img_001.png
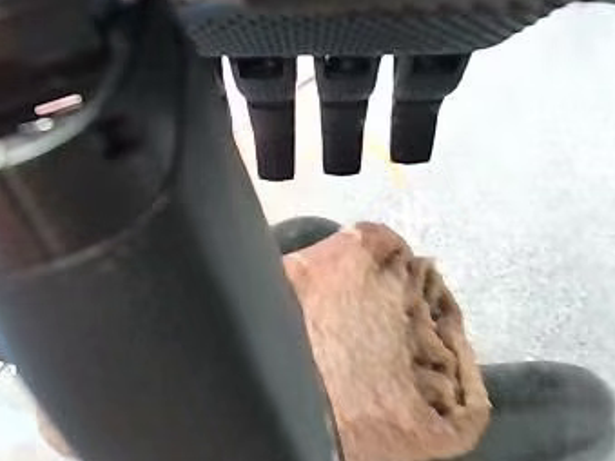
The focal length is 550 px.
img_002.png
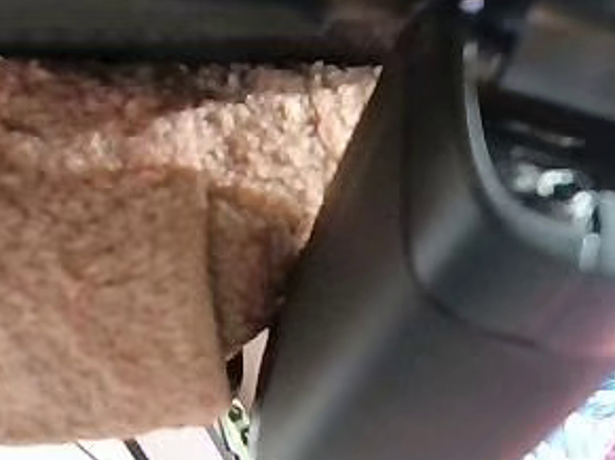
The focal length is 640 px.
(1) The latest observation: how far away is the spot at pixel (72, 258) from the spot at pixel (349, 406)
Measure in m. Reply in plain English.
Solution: Straight line: 0.040 metres.
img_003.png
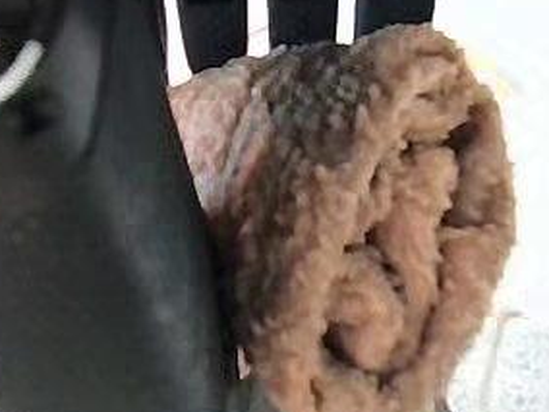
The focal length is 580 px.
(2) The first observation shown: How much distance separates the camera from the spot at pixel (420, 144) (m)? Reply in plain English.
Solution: Its depth is about 0.140 metres.
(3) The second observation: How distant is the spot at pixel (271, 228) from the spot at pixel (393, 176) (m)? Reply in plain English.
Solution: Somewhere around 0.027 metres.
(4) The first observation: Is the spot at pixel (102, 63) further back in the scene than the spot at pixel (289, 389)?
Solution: No.
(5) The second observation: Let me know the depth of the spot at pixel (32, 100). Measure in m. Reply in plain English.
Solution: Roughly 0.077 metres.
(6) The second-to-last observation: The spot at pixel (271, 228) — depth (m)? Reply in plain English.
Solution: Depth: 0.086 metres.
